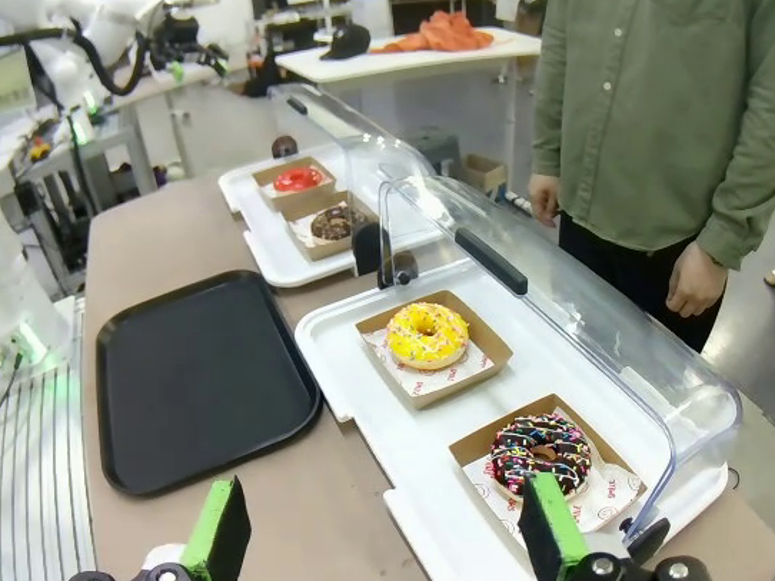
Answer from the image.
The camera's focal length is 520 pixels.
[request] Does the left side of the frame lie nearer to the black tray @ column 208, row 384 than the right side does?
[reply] yes
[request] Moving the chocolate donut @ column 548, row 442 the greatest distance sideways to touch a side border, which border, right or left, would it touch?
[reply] left
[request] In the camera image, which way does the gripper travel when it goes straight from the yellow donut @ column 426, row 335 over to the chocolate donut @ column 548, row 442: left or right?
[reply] right
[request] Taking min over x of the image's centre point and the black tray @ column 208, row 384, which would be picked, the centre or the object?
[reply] the object
